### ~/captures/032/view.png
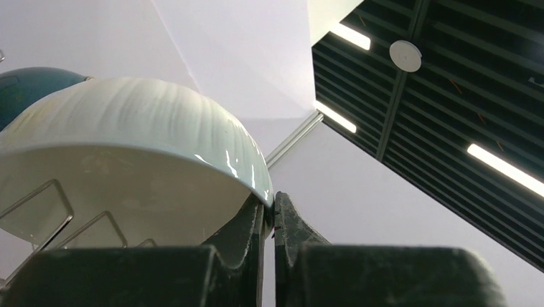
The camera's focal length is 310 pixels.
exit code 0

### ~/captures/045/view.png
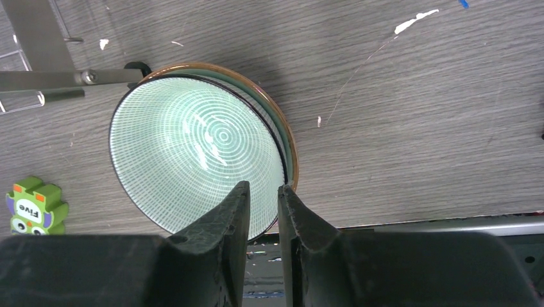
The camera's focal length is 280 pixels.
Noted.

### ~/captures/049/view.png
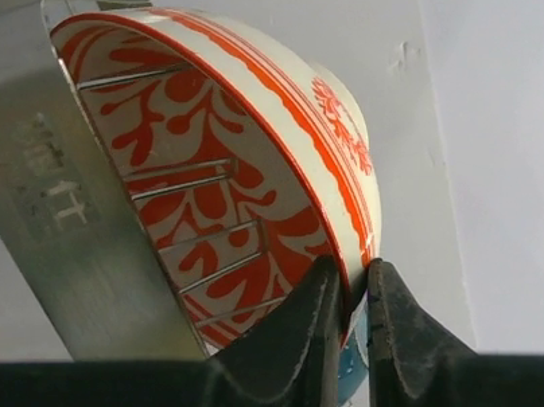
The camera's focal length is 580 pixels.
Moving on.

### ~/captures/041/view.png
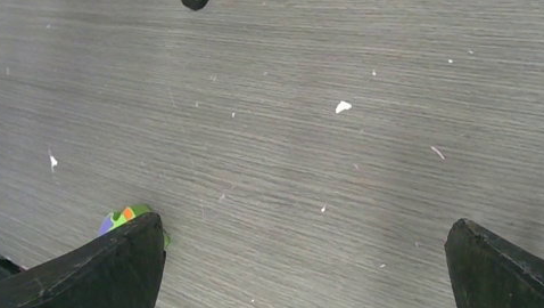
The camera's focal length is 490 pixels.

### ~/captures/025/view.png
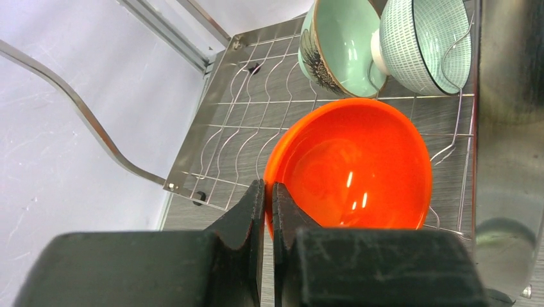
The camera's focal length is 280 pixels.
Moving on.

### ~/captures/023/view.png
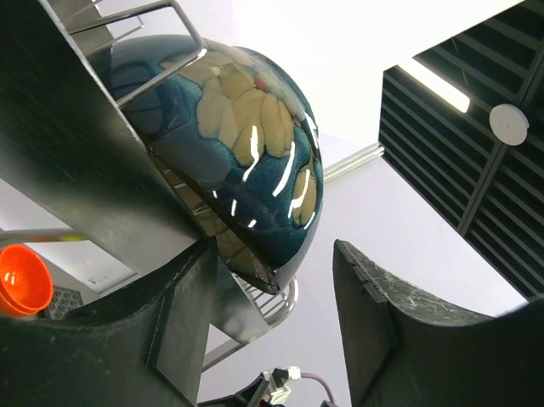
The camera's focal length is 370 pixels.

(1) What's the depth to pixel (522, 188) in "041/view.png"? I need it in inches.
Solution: 9.3
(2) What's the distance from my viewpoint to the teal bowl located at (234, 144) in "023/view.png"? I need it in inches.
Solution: 4.2
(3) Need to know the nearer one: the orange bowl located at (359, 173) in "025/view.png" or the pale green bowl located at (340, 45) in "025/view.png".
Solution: orange bowl
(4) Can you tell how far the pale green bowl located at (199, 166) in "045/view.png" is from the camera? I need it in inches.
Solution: 8.2
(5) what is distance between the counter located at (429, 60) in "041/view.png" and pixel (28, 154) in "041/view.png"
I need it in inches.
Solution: 14.6
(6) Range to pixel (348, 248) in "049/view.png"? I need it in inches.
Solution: 5.2
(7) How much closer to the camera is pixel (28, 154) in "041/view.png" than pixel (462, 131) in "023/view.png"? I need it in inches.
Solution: 68.8
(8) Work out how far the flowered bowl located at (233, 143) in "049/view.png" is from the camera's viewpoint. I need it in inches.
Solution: 7.6
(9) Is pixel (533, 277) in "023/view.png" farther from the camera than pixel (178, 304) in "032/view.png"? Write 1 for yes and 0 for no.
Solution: 1
